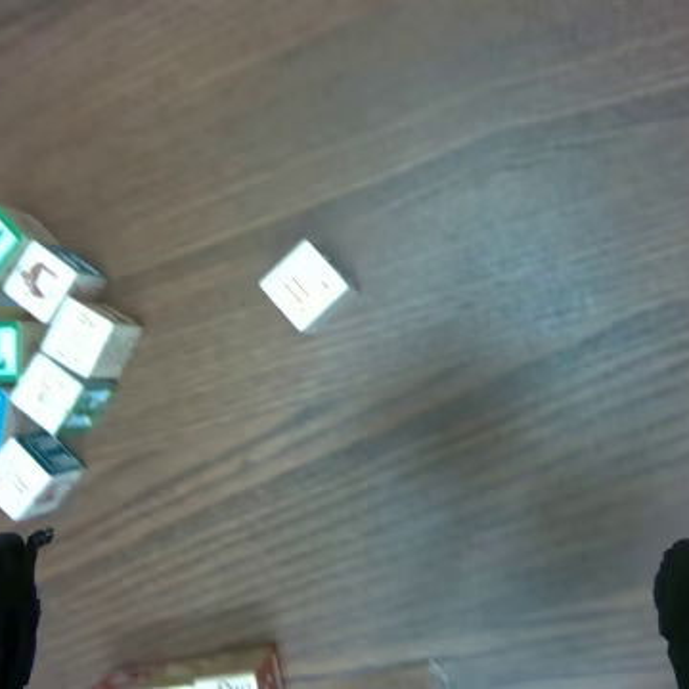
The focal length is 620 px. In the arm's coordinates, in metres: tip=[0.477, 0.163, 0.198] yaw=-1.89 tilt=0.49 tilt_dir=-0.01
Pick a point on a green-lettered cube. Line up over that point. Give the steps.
Green-lettered cube: at (4, 228)
Spot straight below the gripper: (430, 429)
Offset right in the picture ≈ -0.211 m
Offset up in the picture ≈ 0.097 m
Picture right, in the arm's axes = (cos(yaw), sin(yaw)) = (cos(-1.89), sin(-1.89)) = (-0.314, -0.949)
Picture up, in the arm's axes = (-sin(yaw), cos(yaw)) = (0.949, -0.314)
Move = offset right · picture right + offset up · picture up = -0.211 · (-0.314, -0.949) + 0.097 · (0.949, -0.314) = (0.158, 0.170) m
New position = tip + move = (0.477, 0.163) + (0.158, 0.170) = (0.635, 0.333) m
Length of the move = √(0.158² + 0.170²) = 0.232 m
Lined up to begin with (within 0.02 m)? 0.232 ≥ 0.02, so no
